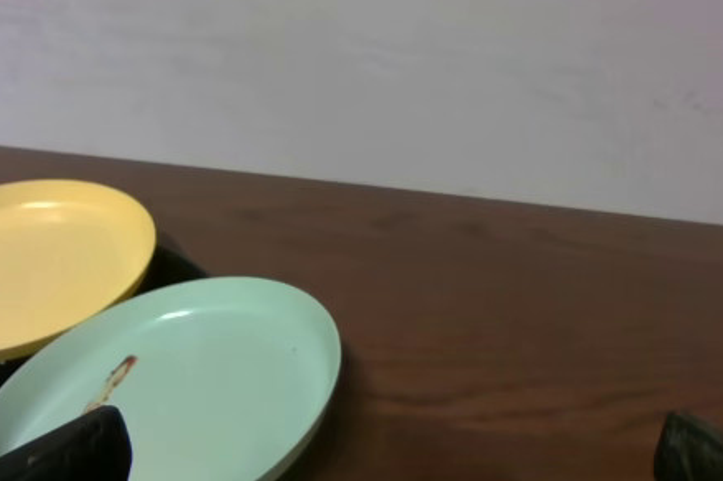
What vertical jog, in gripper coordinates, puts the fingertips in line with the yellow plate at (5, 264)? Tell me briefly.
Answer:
It's 3.5 in down in the gripper's frame.
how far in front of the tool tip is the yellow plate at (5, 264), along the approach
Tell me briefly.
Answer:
Around 10.7 in to go.
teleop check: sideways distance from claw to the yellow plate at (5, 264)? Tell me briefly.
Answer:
Looks like 10.9 in to the left.
